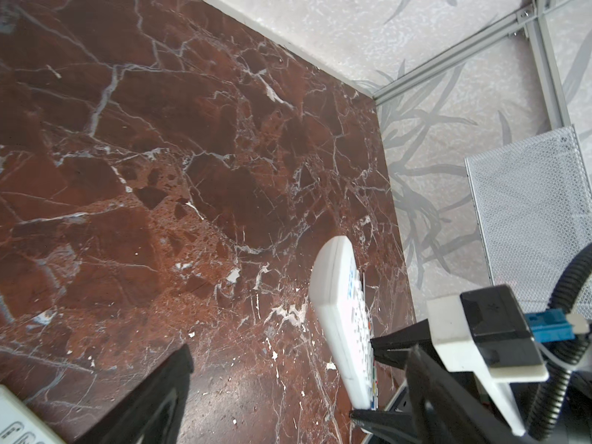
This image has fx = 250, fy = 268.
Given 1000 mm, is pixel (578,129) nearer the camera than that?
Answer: Yes.
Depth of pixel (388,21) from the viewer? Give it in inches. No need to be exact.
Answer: 21 in.
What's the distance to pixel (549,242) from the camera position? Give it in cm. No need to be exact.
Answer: 56 cm.
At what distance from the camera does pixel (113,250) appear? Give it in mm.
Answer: 239 mm.
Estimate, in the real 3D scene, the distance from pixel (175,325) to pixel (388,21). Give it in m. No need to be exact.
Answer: 0.65 m.
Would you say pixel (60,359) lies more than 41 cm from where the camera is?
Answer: No.
